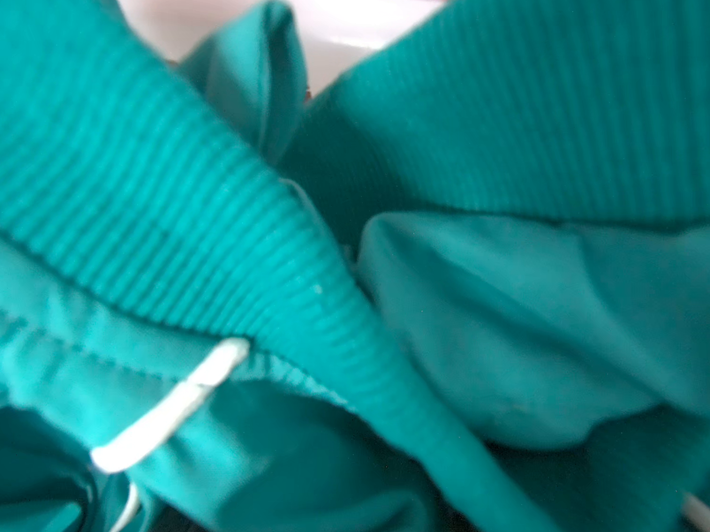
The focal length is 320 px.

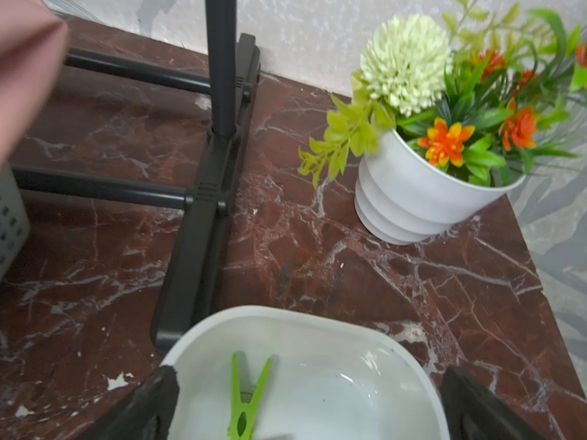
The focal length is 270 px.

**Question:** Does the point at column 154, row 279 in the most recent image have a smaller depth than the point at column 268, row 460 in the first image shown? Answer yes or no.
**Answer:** no

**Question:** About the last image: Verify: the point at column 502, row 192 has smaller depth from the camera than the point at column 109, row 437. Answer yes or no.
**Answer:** no

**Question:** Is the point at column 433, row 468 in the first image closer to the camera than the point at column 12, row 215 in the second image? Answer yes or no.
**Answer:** yes

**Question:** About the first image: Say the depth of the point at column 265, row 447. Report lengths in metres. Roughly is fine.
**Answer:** 0.06

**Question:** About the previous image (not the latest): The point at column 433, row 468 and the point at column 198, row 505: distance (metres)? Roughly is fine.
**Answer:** 0.04

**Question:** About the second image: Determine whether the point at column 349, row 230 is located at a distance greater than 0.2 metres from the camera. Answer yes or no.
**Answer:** yes

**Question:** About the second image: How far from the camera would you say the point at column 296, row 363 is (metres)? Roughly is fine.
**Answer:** 0.21

